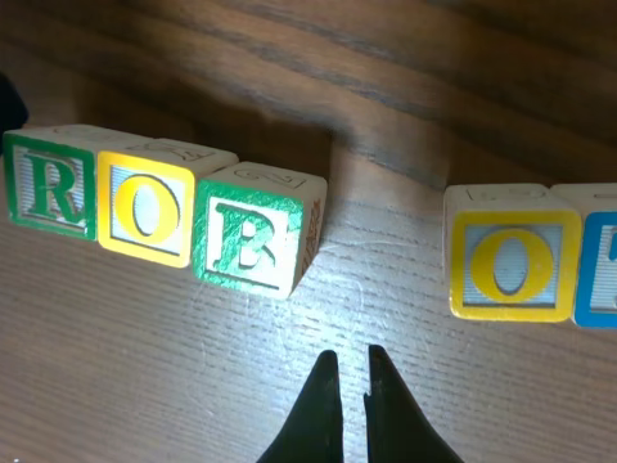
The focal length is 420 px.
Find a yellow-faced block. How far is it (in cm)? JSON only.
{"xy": [514, 226], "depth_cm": 9.9}
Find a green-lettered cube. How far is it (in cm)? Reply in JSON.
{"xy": [260, 201], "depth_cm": 10.8}
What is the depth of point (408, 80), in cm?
12.1
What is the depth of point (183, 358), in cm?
16.8
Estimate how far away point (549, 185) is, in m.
0.123
